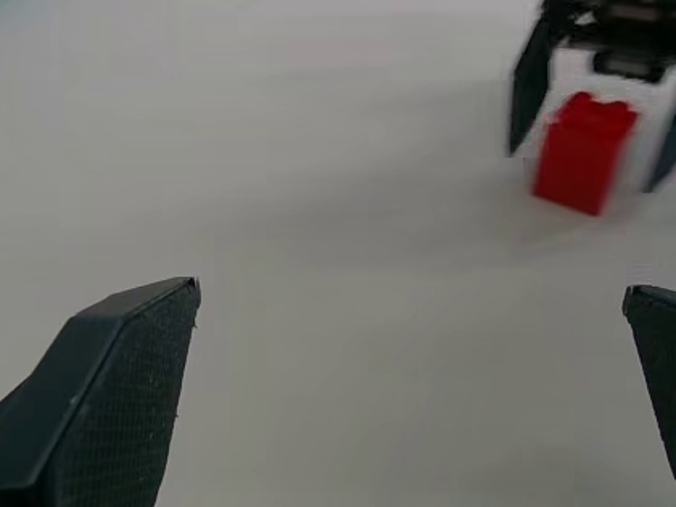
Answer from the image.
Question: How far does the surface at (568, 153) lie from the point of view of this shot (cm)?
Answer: That's 26.7 centimetres.

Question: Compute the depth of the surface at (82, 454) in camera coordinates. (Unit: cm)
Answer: Its depth is about 6.4 centimetres.

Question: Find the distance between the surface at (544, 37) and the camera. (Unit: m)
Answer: About 0.292 metres.

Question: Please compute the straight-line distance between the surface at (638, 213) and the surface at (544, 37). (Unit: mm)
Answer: Roughly 93 millimetres in a straight line.

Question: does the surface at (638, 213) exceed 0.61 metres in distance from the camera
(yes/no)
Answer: no

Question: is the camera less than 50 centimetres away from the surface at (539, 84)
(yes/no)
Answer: yes

